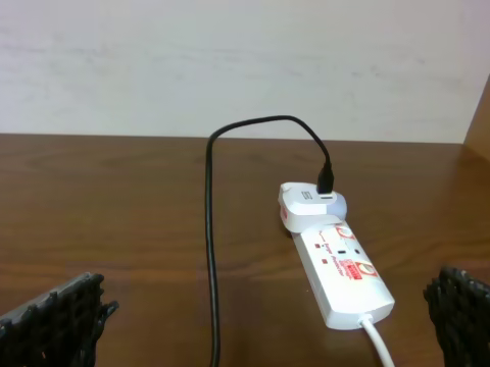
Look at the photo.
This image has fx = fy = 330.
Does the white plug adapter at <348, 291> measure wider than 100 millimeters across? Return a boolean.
false
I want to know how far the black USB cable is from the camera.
approximately 358 millimeters
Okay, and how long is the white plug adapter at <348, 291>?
approximately 152 millimeters
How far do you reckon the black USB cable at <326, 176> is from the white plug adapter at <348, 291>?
approximately 123 millimeters
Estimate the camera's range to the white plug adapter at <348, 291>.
approximately 288 millimeters
